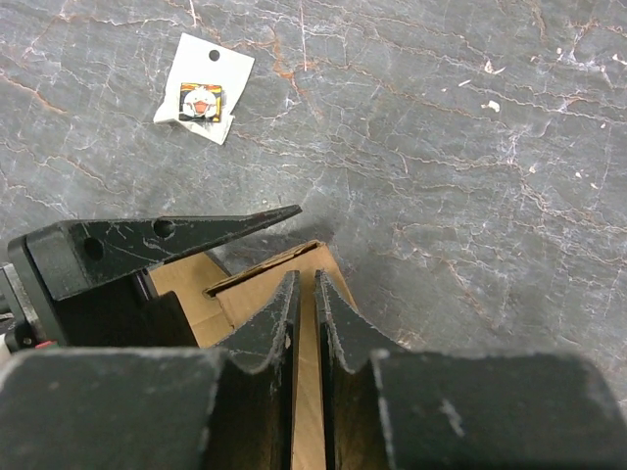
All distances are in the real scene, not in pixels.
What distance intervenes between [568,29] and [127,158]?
29.9 centimetres

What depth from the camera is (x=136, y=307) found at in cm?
15.8

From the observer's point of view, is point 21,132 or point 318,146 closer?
point 318,146

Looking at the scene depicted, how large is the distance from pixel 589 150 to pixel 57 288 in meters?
0.275

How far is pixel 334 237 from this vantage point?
9.55 inches

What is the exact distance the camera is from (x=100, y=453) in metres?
0.029

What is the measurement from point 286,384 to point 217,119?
0.681 ft

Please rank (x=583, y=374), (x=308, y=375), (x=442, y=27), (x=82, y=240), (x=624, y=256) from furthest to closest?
(x=442, y=27) > (x=624, y=256) > (x=308, y=375) > (x=82, y=240) > (x=583, y=374)

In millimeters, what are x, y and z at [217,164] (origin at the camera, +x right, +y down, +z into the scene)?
(-64, -48, 258)

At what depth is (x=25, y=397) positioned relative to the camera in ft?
0.105

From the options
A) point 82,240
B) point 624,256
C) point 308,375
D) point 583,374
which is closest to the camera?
point 583,374

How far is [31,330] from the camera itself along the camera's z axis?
0.399 feet

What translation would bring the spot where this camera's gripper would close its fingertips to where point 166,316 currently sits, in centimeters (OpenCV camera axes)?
(-6.7, 2.0, 3.1)

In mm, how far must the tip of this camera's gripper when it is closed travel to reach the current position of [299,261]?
9

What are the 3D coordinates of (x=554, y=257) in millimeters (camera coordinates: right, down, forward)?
(143, 13, 223)

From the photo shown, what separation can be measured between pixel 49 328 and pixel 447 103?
235 mm

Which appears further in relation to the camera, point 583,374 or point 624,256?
point 624,256

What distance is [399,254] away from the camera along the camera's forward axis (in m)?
0.236

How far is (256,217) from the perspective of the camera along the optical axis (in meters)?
0.180

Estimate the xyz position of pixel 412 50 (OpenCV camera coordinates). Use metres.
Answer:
(0.065, -0.120, 0.246)

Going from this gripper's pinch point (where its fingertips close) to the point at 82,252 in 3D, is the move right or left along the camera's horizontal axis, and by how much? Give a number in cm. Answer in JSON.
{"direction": "left", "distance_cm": 6.8}

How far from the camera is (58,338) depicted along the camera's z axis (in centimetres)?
11.5

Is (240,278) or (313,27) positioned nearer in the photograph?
(240,278)

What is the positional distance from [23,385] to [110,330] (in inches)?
4.51

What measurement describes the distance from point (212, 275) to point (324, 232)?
78mm

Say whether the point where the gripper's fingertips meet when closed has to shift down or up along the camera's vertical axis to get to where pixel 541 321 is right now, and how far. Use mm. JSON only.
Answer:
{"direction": "down", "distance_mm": 32}

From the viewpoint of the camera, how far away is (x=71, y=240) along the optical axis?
11.4 centimetres
